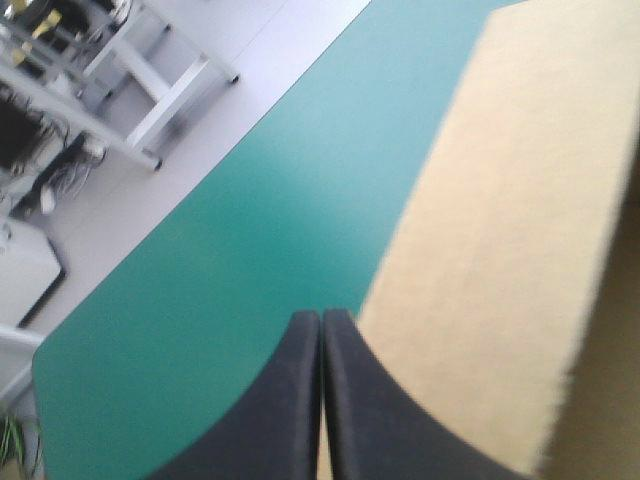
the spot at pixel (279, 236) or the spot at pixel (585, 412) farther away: The spot at pixel (279, 236).
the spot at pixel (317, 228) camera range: 21 inches.
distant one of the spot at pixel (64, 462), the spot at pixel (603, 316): The spot at pixel (64, 462).
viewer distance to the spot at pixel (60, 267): 108 inches.
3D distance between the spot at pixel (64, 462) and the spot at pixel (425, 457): 28 inches.
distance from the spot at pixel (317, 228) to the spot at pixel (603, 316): 11 inches.
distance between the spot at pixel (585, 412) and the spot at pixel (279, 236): 14 inches.
